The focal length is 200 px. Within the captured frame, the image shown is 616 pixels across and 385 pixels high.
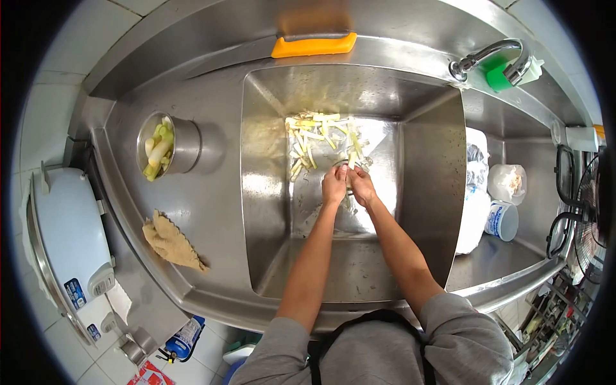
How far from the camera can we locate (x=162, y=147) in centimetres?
23.1

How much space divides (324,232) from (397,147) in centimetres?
42.8

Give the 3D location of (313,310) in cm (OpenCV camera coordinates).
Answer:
(0.3, 18.2, 27.9)

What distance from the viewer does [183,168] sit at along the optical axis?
12.27 inches

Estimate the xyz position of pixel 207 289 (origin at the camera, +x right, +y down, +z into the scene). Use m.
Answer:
(-0.241, 0.213, 0.373)

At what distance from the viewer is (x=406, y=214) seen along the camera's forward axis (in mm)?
605

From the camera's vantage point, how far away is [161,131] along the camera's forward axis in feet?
0.675

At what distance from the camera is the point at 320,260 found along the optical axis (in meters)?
0.351

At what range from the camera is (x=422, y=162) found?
0.483m

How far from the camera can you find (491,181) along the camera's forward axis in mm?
550

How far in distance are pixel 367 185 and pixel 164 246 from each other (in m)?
0.496

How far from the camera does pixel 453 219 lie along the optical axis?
0.329m

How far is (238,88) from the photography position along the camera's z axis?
0.293 metres

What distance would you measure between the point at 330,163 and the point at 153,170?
1.767 ft

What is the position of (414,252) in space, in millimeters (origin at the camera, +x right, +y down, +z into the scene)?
(196, 106, 329)
